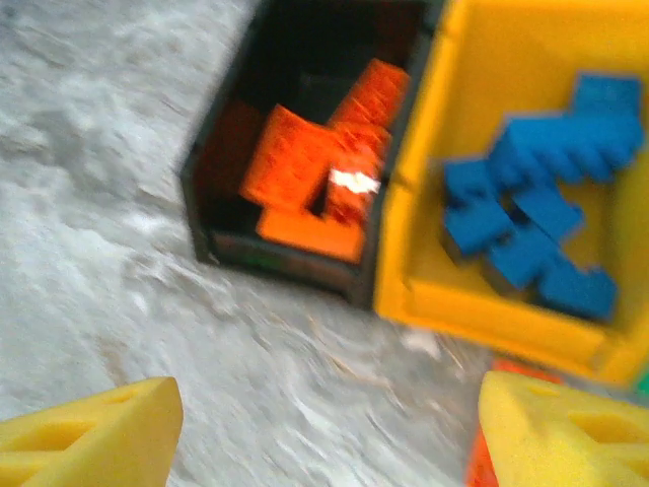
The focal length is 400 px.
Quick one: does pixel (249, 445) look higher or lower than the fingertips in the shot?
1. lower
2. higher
1
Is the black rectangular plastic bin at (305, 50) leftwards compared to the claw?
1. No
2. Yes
2
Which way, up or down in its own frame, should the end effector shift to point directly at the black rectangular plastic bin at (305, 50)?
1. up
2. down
1
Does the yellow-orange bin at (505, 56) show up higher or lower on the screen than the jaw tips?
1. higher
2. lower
1
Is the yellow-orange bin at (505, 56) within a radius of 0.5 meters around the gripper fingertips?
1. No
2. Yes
2
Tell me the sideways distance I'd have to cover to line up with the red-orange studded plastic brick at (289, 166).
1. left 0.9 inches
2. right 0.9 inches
1
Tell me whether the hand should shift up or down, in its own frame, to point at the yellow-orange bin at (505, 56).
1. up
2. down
1
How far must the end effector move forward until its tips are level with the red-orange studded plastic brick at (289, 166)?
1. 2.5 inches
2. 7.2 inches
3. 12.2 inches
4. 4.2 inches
2
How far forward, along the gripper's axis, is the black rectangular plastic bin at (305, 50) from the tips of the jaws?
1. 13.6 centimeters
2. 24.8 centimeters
2
